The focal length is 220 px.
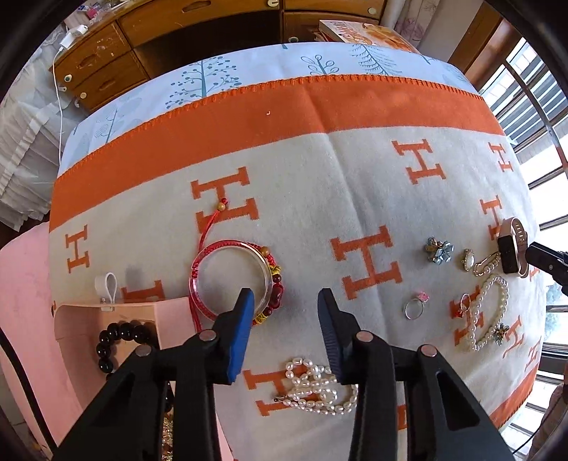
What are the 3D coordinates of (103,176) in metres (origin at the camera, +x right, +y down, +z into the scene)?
(-0.185, -0.066, 0.162)

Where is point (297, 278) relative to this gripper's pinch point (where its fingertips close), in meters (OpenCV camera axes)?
(0.010, -0.009, 0.014)

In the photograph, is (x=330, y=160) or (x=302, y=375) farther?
(x=330, y=160)

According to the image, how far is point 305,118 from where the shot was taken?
0.17m

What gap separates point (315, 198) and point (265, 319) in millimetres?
92

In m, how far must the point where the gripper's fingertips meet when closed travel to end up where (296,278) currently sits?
0.02

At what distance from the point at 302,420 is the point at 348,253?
136mm

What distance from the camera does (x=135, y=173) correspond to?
6.34 inches

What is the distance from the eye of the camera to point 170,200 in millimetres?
156

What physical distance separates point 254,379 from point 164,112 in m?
0.26

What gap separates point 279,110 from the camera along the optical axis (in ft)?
0.55

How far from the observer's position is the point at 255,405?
130mm

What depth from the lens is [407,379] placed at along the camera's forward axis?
0.06 m

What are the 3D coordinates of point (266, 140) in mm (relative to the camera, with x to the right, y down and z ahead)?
(-13, -80, 162)

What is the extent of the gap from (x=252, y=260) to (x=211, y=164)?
8.4cm

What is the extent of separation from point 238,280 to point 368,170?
12.8cm

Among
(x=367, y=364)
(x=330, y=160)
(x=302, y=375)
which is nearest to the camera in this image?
(x=367, y=364)

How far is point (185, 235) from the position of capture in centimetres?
15.1

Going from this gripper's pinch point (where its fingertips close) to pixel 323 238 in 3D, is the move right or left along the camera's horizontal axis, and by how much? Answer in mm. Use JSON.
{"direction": "right", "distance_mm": 29}

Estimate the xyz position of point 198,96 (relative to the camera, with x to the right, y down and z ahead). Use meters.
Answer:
(-0.085, -0.147, 0.176)

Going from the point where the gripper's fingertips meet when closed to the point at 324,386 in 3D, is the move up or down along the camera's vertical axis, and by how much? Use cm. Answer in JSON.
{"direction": "down", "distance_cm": 7.1}

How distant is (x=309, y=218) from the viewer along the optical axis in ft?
0.50

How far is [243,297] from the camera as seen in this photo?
106 mm

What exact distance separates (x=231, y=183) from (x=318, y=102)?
109mm

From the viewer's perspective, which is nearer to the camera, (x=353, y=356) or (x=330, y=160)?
(x=353, y=356)

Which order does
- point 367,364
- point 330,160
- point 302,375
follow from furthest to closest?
1. point 330,160
2. point 302,375
3. point 367,364
